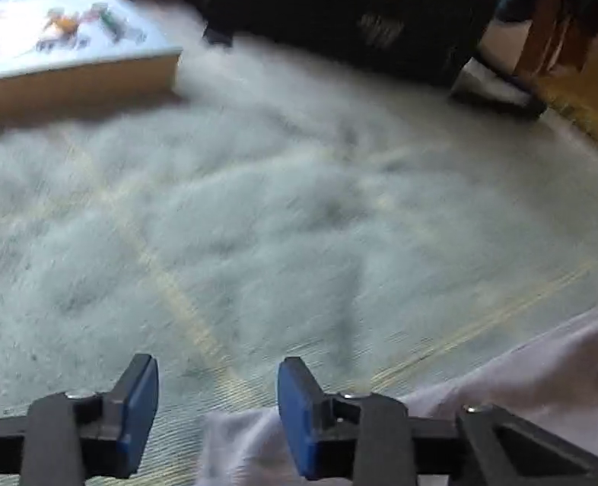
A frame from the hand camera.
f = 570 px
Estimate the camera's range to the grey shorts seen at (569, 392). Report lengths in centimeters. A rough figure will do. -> Around 25 centimeters.
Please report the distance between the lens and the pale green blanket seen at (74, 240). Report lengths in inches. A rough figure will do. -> Somewhere near 10 inches.
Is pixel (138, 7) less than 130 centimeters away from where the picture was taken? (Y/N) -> Y
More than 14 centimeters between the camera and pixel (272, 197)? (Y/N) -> Y
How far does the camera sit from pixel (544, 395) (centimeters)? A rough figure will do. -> Approximately 24 centimeters.
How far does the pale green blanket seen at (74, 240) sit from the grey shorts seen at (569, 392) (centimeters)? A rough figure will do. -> Somewhere around 25 centimeters.
